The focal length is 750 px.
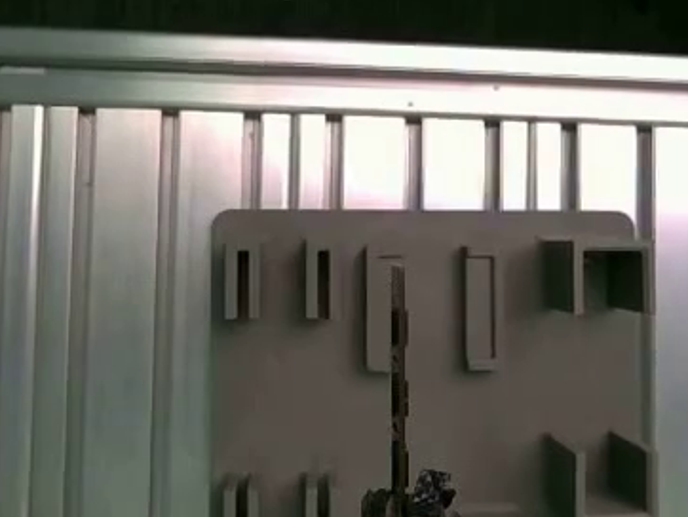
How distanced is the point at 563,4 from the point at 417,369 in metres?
0.960

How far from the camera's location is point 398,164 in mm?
366

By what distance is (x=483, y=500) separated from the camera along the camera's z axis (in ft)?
1.202

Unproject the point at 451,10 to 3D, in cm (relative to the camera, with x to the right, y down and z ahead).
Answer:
(16.6, -38.4, 113.8)

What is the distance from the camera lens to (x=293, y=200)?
36.3 centimetres

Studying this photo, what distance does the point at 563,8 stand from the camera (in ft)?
3.774

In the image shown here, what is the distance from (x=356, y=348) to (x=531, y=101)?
14.9 cm

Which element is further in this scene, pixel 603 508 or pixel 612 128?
pixel 612 128

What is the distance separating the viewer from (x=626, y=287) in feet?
1.143

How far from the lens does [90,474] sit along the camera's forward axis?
0.360 meters

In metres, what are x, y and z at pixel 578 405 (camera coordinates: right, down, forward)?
(0.114, 0.071, 0.368)

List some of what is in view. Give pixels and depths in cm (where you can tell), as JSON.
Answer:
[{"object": "grey fixture plate", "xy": [510, 407], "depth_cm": 36.6}, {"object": "ram", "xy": [400, 371]}]

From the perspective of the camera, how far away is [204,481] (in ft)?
1.191

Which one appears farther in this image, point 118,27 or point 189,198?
point 118,27

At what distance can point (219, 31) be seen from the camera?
3.664 feet

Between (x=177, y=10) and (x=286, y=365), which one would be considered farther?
(x=177, y=10)

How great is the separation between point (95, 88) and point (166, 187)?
0.058 metres

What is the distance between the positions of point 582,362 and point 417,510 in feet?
0.783
